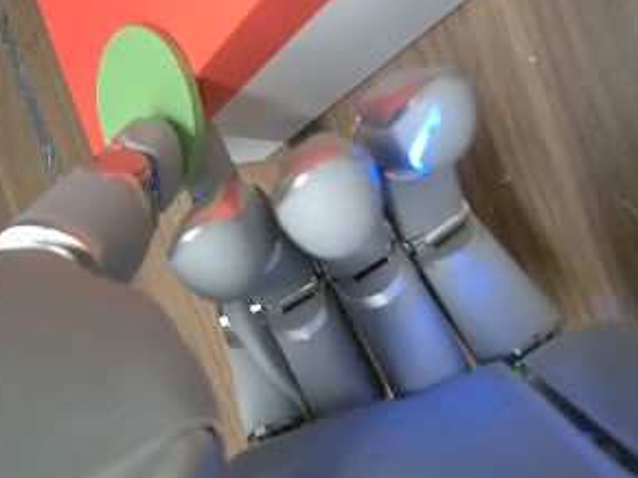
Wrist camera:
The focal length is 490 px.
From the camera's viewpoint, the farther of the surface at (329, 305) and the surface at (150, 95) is the surface at (150, 95).
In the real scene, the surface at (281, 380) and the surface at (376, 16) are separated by 104 mm, point to point.
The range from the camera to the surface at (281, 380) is 107 mm.
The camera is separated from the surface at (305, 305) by 99 mm.
